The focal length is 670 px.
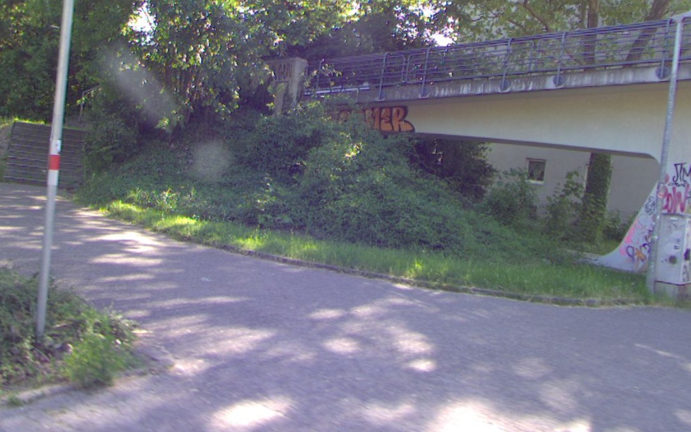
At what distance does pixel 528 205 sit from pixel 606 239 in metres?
8.87

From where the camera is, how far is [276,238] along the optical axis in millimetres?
11329

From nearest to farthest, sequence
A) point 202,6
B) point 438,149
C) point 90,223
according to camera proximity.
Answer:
point 90,223 < point 202,6 < point 438,149

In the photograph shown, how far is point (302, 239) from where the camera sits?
12.0 m

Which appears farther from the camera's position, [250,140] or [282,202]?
[250,140]

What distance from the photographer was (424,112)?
62.0ft

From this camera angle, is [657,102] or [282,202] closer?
[282,202]

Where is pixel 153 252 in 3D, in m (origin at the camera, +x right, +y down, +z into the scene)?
(-2.65, 0.49, 9.17)

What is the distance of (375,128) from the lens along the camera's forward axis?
64.7ft

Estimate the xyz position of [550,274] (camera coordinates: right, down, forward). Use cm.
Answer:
(340, 91, 1171)

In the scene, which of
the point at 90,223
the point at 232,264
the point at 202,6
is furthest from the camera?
the point at 202,6

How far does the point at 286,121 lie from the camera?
55.2 ft

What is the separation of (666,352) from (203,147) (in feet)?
39.7

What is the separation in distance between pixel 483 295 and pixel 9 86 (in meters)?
17.6

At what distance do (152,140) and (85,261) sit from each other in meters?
10.3

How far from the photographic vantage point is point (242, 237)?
432 inches

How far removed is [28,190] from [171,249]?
290 inches

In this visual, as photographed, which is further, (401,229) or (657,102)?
(657,102)

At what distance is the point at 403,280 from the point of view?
31.3ft

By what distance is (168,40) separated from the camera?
14.9m

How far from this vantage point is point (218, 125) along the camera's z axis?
18066mm

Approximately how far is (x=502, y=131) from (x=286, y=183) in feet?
19.1

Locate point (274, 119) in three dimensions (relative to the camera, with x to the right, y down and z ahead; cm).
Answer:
(-180, -232, 1667)
